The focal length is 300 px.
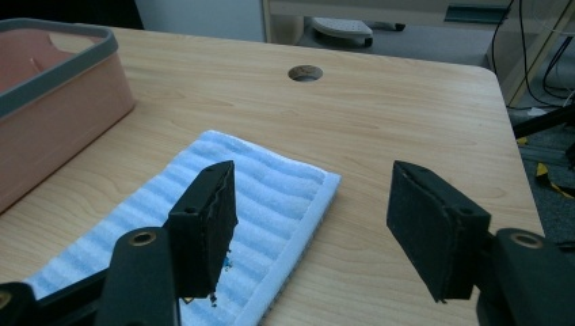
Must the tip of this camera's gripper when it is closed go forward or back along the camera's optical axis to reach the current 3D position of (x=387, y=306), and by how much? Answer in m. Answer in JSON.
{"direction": "forward", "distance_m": 0.076}

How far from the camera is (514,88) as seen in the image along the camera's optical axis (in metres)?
1.26

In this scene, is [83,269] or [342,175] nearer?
[83,269]

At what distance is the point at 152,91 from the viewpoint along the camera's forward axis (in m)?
0.40

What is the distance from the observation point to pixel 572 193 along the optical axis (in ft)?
3.17

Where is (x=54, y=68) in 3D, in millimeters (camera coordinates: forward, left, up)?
(264, 209, 85)

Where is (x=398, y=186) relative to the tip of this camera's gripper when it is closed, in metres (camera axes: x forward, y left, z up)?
(-0.019, -0.027, -0.001)

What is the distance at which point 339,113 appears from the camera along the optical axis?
342 millimetres

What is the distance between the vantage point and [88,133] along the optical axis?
1.034 ft

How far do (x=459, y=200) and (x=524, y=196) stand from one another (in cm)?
23.6

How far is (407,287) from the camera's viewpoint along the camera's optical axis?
197 mm

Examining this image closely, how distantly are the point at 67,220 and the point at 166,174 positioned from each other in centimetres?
9.1

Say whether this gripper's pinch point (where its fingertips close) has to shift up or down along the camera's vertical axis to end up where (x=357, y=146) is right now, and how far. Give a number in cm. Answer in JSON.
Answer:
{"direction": "up", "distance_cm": 2.3}

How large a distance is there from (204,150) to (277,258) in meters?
0.13

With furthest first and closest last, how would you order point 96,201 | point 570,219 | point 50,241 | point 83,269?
point 570,219 > point 96,201 > point 50,241 > point 83,269

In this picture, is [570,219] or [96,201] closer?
[96,201]

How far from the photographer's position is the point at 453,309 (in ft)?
0.61

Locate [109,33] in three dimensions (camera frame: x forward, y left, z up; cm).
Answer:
(31.7, 19.3, 14.0)

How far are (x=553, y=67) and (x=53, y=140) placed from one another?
198.2 centimetres

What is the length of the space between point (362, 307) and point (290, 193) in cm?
9.7

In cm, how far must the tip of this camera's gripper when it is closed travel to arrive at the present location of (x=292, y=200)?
12.4

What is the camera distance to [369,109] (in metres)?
0.35

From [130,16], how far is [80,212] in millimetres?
1402

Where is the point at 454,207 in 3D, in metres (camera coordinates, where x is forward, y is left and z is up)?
(0.069, -0.040, -0.010)

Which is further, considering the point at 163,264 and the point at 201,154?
the point at 201,154

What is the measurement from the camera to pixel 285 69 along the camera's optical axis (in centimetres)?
42.5

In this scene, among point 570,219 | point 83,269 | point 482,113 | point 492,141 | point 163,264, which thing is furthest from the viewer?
point 570,219
